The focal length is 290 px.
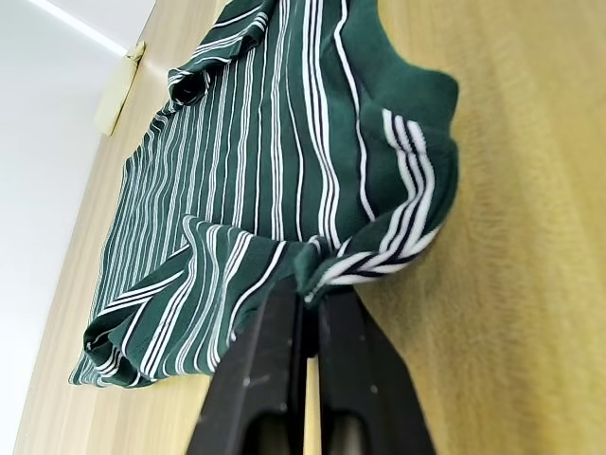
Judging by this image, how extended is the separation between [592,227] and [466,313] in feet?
0.126

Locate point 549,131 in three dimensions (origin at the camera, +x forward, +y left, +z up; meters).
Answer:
(0.085, -0.073, 0.034)

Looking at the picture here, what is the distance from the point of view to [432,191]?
0.294 ft

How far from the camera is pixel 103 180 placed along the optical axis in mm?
574

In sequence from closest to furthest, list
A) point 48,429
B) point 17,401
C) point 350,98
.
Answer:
point 350,98
point 48,429
point 17,401

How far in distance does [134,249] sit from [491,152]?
0.356 m

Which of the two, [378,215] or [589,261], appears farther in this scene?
[378,215]

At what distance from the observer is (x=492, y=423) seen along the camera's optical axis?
78 millimetres

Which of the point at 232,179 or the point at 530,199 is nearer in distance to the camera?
the point at 530,199

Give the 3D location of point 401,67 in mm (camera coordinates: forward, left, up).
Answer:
(117, -39, 72)

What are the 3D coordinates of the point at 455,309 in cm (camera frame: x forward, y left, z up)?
(9.0, -4.7, -2.0)

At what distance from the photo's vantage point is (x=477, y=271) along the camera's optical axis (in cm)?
8.9

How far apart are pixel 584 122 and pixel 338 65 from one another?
0.103 m

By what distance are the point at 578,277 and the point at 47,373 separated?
694 mm

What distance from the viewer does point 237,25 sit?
0.265m

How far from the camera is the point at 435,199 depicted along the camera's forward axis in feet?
0.292

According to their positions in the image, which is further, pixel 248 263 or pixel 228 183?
pixel 228 183

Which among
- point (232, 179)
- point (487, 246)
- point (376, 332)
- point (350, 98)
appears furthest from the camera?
point (232, 179)

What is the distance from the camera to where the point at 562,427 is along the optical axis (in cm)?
6.8

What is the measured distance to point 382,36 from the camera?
5.15 inches

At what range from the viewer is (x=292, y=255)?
11.6 cm

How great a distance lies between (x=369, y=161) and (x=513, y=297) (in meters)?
0.063

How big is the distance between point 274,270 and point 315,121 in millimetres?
72
